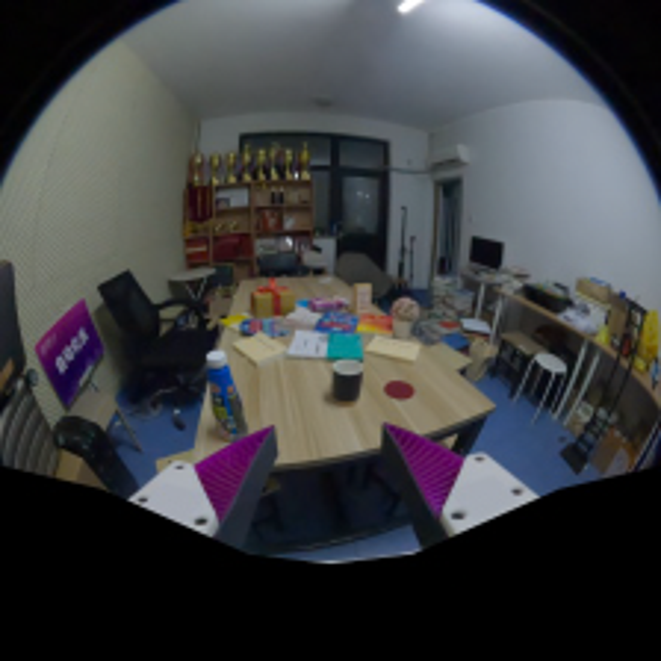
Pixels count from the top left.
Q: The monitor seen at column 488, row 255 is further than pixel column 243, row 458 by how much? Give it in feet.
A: 8.4
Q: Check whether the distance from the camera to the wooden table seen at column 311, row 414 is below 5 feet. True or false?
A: true
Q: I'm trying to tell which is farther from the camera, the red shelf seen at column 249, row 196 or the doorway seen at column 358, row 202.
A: doorway
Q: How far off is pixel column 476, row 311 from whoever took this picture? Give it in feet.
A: 9.0
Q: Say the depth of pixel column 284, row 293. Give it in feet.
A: 4.1
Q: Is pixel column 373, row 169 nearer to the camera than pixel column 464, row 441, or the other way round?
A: pixel column 464, row 441
